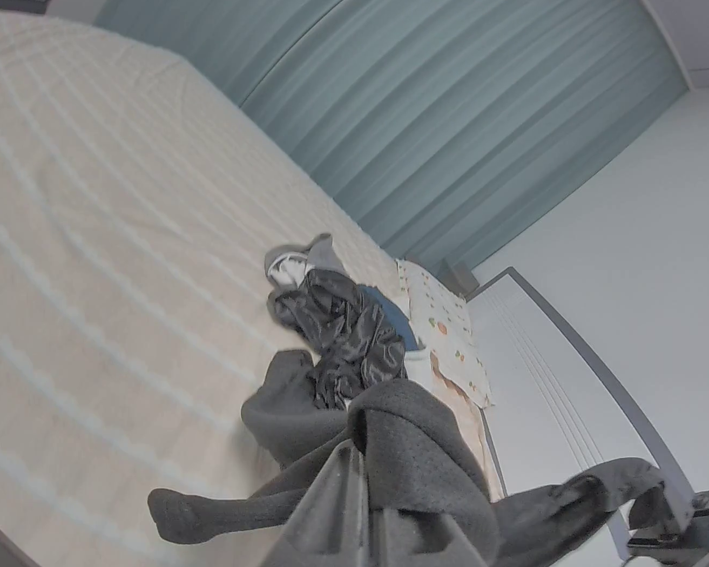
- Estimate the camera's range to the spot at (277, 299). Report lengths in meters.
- Close to 0.464 m.
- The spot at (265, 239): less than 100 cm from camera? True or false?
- True
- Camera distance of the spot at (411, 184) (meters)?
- Maybe 1.559 m.
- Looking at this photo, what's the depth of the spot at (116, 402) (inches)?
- Around 8.2 in.
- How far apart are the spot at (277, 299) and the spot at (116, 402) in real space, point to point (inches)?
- Best guess: 11.3 in.
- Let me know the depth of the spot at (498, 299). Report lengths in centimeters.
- Its depth is about 126.0 cm.
